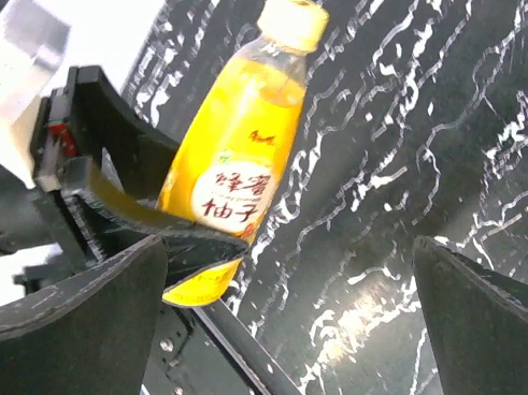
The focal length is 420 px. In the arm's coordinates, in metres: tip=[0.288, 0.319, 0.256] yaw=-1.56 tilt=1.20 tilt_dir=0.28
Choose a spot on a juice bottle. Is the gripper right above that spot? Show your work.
Juice bottle: pixel (226, 171)
Going straight down, the gripper lands at: (463, 277)
Error right in the image ≈ -0.069 m
Error up in the image ≈ 0.051 m
Image right, in the arm's axes = (cos(yaw), sin(yaw)) = (cos(-1.56), sin(-1.56)) = (0.011, -1.000)
Image up, in the arm's axes = (-sin(yaw), cos(yaw)) = (1.000, 0.011)
Move = error right × image right + error up × image up = -0.069 × (0.011, -1.000) + 0.051 × (1.000, 0.011) = (0.050, 0.070) m
Target = tip + move = (0.288, 0.319) + (0.050, 0.070) = (0.338, 0.389) m
Length of the move = √(0.050² + 0.070²) = 0.086 m
Lined up (within 0.02 m)? 0.086 ≥ 0.02, so no
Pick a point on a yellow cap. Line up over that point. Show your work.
Yellow cap: pixel (294, 20)
Going straight down, the gripper lands at: (463, 277)
Error right in the image ≈ -0.013 m
Error up in the image ≈ 0.110 m
Image right, in the arm's axes = (cos(yaw), sin(yaw)) = (cos(-1.56), sin(-1.56)) = (0.011, -1.000)
Image up, in the arm's axes = (-sin(yaw), cos(yaw)) = (1.000, 0.011)
Move = error right × image right + error up × image up = -0.013 × (0.011, -1.000) + 0.110 × (1.000, 0.011) = (0.110, 0.014) m
Target = tip + move = (0.288, 0.319) + (0.110, 0.014) = (0.398, 0.333) m
Length of the move = √(0.110² + 0.014²) = 0.111 m
Already lined up (within 0.02 m)? 0.111 ≥ 0.02, so no
